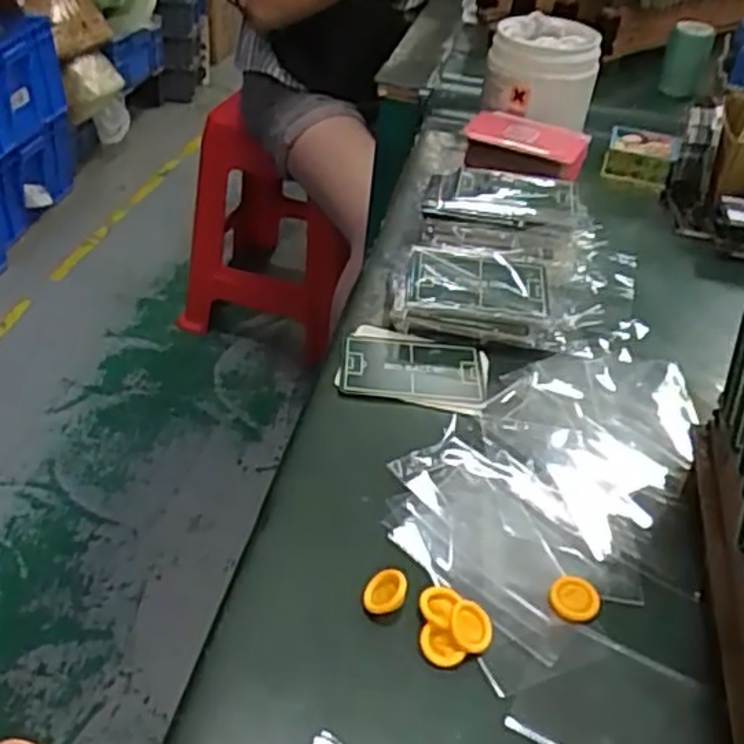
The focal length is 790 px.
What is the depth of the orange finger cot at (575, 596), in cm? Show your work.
Edge pixels: (548, 599), (601, 599)
Actual span ≈ 2.3 cm
Apparent span = 601 - 548 = 53 px
Distance = focal length * actual span / apparent span = 790 * 2.3 / 53 = 34.3 cm
